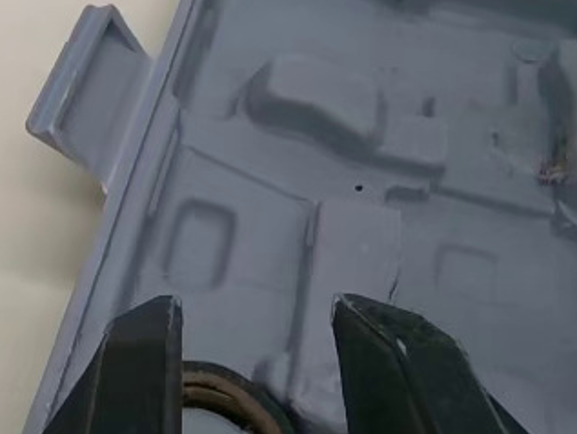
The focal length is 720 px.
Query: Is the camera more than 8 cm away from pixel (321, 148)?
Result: yes
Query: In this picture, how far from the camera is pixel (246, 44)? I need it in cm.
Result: 20.3 cm
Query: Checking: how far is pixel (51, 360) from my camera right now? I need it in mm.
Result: 121 mm
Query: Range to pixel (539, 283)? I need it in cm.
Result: 16.9 cm
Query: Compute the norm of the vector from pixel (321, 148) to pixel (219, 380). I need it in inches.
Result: 2.7 in
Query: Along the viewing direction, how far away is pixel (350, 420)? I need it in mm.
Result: 88 mm
